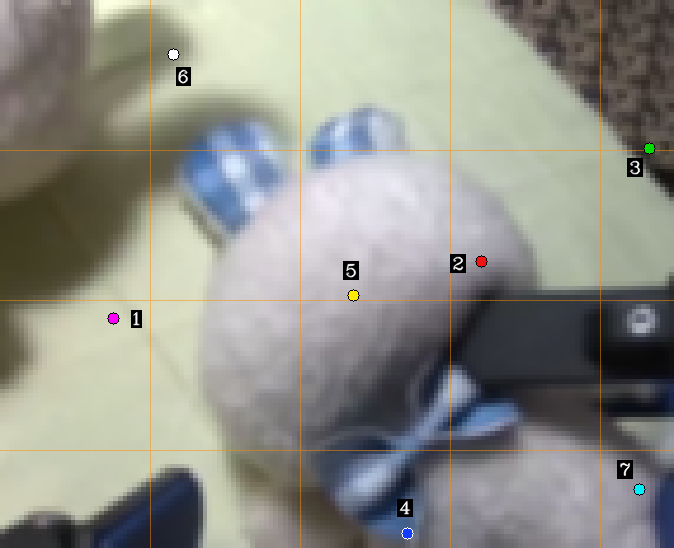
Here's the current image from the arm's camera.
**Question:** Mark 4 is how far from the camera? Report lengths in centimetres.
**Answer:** 14.0

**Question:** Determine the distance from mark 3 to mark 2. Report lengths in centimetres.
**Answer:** 41.0

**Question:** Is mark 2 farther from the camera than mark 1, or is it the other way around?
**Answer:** mark 1

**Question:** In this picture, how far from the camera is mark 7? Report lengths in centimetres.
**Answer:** 13.8

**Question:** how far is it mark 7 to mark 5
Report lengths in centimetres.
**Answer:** 7.0

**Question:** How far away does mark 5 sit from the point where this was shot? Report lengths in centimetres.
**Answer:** 13.2

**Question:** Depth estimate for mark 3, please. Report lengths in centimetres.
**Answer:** 48.9

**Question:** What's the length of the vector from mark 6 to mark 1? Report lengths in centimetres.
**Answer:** 9.9

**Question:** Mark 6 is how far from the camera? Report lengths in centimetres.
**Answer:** 24.1

